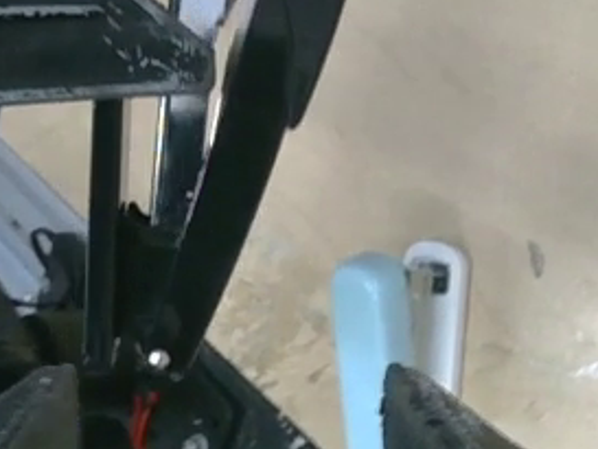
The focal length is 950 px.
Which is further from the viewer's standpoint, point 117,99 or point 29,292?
point 29,292

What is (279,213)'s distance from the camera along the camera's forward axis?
48.4 centimetres

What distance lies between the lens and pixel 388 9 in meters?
0.430

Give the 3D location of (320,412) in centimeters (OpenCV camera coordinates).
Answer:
(1.0, 9.2, 46.5)

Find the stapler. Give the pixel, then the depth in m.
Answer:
(250, 60), 0.275 m

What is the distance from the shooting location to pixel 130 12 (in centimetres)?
26.0

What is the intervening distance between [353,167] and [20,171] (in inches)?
12.26

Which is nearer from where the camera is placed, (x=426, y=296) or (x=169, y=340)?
(x=169, y=340)

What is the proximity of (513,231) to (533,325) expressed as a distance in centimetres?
3.8

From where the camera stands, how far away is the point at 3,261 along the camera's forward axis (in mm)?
682

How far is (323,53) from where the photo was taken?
0.913 feet

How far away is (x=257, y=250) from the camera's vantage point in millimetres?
496

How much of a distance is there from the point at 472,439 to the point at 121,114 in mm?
191

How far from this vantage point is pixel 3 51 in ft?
0.827

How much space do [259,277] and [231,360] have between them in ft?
0.173

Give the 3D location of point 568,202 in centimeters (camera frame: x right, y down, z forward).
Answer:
(10.2, -0.8, 37.0)

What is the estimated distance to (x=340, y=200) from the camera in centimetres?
45.4

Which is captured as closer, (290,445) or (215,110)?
(215,110)
